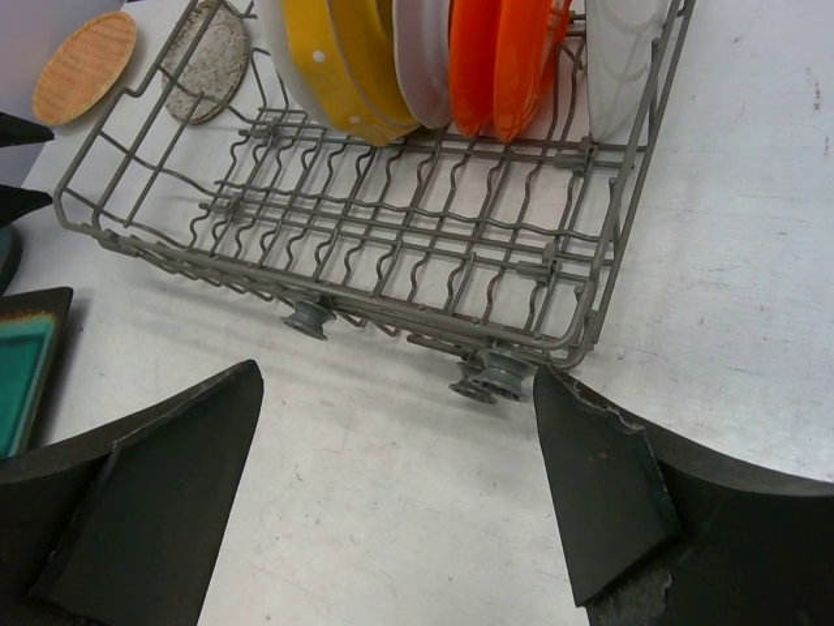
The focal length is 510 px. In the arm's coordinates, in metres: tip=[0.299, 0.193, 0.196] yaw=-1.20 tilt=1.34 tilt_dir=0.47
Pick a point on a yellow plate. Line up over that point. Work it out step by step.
Yellow plate: pixel (314, 48)
Where the gripper would land: (523, 468)
Gap right in the image ≈ -0.071 m
Gap up in the image ≈ 0.214 m
Image right, in the arm's axes = (cos(yaw), sin(yaw)) = (cos(-1.20), sin(-1.20)) = (0.362, -0.932)
Image up, in the arm's axes = (-sin(yaw), cos(yaw)) = (0.932, 0.362)
Move = gap right × image right + gap up × image up = -0.071 × (0.362, -0.932) + 0.214 × (0.932, 0.362) = (0.174, 0.144) m
Goal = tip + move = (0.299, 0.193) + (0.174, 0.144) = (0.473, 0.337) m
Length of the move = √(0.174² + 0.144²) = 0.226 m
Already lined up (within 0.02 m)? 0.226 ≥ 0.02, so no
